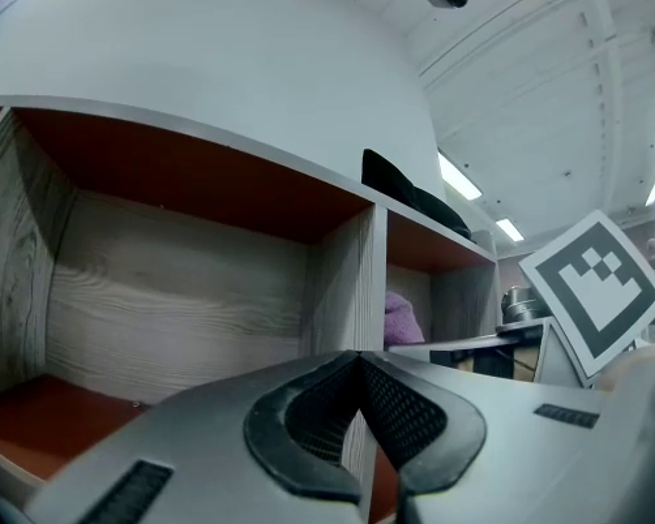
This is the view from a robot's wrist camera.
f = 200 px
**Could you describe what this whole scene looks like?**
A gripper with dark, textured fingertips is in front of a wood-grain shelving unit with reddish-brown panels, set against a pale wall. A purple fuzzy item sits in one compartment and something dark lies on top of the unit. To the right there are a tilted black-and-white patterned marker and some metal cookware, under a white ceiling with bright lights.

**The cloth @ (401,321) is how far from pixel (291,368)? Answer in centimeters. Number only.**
10.2

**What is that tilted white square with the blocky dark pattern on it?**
It looks like a printed fiducial marker, the kind cameras use for tracking.

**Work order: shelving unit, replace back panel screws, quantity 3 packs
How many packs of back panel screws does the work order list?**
The work order lists 3 packs of back panel screws.

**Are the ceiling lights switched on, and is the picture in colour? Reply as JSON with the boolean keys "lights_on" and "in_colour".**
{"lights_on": true, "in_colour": true}

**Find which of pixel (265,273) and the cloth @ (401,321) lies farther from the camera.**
pixel (265,273)

